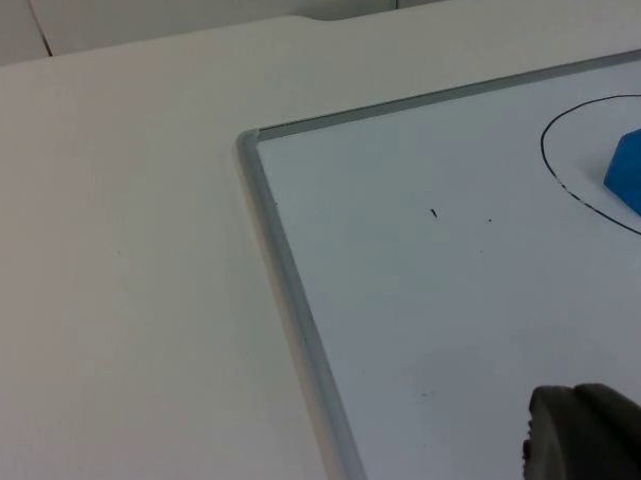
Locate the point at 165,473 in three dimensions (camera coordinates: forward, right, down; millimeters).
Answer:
(389, -93, 140)

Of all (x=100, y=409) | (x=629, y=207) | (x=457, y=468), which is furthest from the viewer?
(x=629, y=207)

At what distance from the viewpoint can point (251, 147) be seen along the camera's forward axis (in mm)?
589

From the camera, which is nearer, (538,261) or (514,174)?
(538,261)

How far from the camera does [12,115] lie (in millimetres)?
631

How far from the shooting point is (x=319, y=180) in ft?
1.83

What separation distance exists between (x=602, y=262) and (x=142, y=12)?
1.742ft

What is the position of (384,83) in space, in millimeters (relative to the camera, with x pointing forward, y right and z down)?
(650, 64, -156)

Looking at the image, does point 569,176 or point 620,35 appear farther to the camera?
point 620,35

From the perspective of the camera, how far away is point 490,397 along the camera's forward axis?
416 mm

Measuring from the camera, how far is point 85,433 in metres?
0.41

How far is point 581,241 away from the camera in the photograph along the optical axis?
0.50 meters

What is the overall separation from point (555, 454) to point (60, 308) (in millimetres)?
437

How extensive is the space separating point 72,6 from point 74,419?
0.46 meters

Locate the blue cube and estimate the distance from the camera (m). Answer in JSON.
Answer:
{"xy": [634, 178], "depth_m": 0.513}

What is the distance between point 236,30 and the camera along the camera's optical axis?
2.386 feet

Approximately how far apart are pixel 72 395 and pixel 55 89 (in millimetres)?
359

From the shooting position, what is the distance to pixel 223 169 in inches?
22.53
